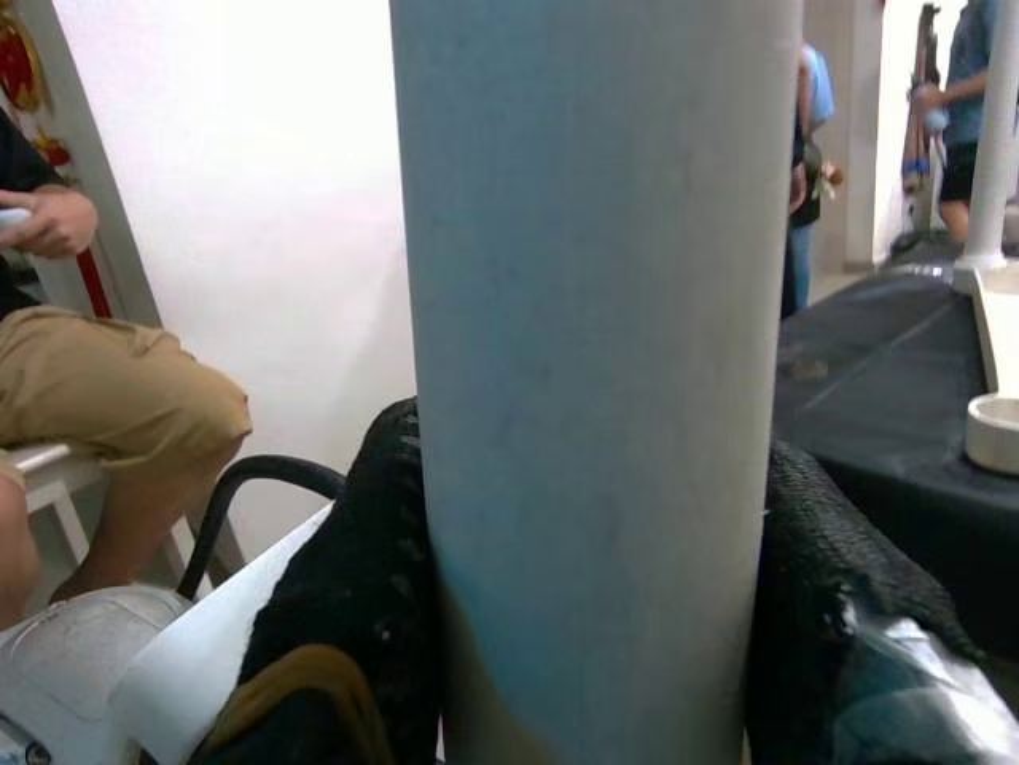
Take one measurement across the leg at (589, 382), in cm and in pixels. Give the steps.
Real size: about 3.3 cm
Endpoints: (417, 382), (773, 382)
Apparent size = 773 - 417 = 356 px
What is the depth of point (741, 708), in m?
0.066
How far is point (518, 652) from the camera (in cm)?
6.0
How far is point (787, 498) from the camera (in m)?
0.068
